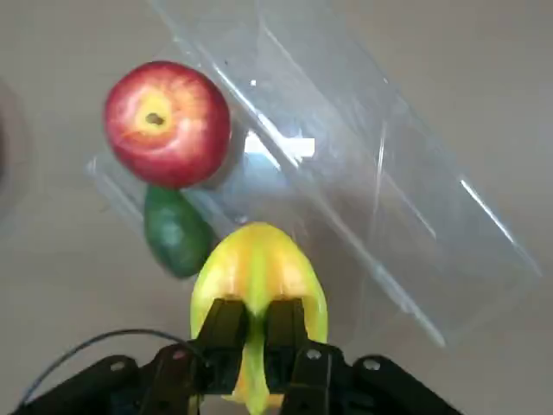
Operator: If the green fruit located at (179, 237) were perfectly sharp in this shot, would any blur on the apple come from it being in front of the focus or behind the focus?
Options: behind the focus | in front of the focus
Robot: in front of the focus
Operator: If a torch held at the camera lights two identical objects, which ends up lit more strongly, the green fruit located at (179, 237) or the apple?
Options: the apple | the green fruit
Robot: the apple
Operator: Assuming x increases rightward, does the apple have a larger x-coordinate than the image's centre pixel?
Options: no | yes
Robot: no
